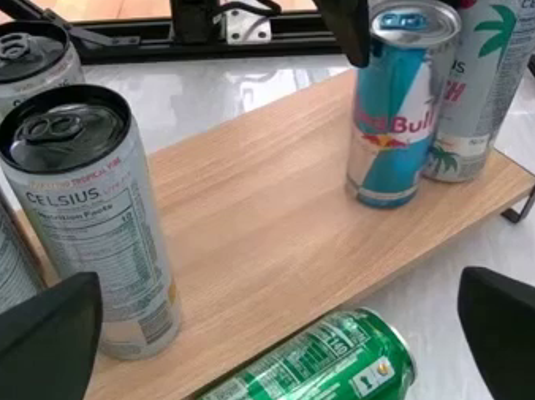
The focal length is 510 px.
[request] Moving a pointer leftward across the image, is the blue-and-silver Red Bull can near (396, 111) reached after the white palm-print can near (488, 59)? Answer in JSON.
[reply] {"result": "yes"}
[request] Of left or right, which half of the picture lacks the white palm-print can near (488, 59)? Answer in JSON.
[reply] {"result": "left"}
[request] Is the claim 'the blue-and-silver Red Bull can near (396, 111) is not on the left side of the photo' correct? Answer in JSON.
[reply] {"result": "yes"}
